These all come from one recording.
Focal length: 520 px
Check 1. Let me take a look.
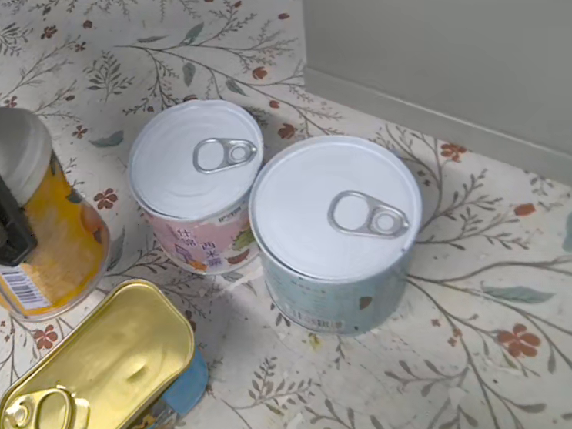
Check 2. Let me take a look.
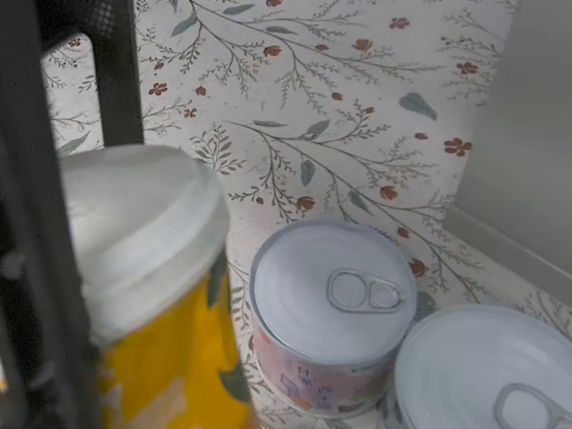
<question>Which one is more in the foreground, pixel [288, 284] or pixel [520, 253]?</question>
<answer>Pixel [288, 284].</answer>
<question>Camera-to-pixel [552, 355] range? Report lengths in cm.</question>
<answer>Approx. 24.0 cm.</answer>
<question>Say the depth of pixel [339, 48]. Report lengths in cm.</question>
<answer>Approx. 46.6 cm.</answer>
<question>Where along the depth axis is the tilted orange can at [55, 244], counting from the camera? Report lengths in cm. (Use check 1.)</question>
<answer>Approx. 20.4 cm.</answer>
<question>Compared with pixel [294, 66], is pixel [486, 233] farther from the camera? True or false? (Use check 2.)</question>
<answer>False.</answer>
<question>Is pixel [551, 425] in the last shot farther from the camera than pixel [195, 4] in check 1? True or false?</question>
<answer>False.</answer>
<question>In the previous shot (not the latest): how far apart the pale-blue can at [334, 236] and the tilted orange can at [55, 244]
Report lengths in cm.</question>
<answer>Approx. 12.3 cm.</answer>
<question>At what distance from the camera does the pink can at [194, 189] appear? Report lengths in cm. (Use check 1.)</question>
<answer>Approx. 26.6 cm.</answer>
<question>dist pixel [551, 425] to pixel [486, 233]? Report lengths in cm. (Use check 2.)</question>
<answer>Approx. 12.5 cm.</answer>
